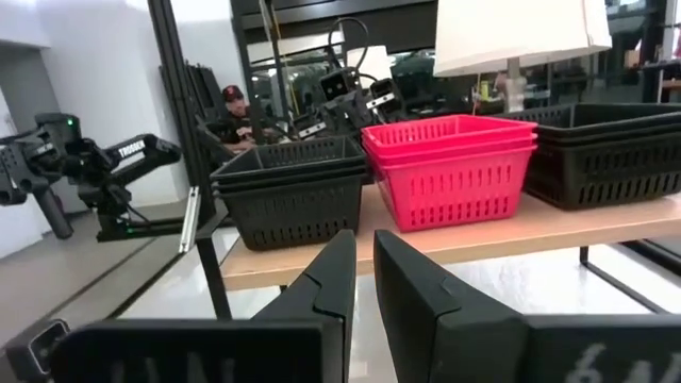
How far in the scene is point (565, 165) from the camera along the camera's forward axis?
0.808 feet

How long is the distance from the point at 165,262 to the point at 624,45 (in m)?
2.747

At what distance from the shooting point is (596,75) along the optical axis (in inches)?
86.27

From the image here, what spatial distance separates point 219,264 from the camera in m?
0.250

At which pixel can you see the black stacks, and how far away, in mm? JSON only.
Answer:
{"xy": [299, 197], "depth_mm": 247}

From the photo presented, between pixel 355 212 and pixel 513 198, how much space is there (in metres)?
0.114

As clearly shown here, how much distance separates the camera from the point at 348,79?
1.929 feet

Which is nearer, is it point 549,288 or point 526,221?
point 526,221

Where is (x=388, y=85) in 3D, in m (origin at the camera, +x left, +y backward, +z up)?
(-0.074, -0.585, 0.180)

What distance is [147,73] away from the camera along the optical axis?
8.172ft

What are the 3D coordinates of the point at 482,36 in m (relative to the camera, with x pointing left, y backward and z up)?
(-0.195, -0.494, 0.222)

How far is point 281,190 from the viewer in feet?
0.801

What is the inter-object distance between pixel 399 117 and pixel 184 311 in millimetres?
436

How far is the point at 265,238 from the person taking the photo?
262 millimetres

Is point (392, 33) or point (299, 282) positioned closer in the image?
point (299, 282)

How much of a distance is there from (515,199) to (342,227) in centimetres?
12.7

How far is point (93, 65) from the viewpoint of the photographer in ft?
8.101

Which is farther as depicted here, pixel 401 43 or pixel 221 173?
pixel 401 43
